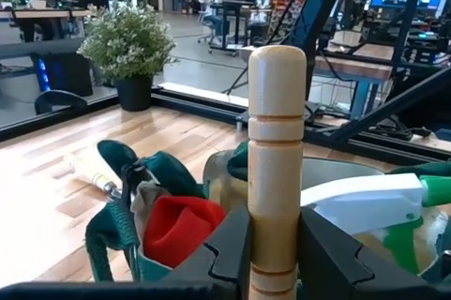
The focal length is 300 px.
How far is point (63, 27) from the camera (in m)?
3.308
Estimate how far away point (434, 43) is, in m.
2.135
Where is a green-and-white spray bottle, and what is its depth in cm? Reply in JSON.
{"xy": [382, 202], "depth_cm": 15.3}
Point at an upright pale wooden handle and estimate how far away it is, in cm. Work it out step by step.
Pixel: (277, 178)
Edge pixels: (248, 191), (299, 192)
Size in pixels = √((299 − 248)² + (192 − 191)²) = 51 px
Actual size ≈ 1.7 cm
Depth = focal length × actual size ÷ size in pixels = 300 × 1.7 ÷ 51 = 10.0 cm
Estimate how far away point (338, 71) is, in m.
1.544
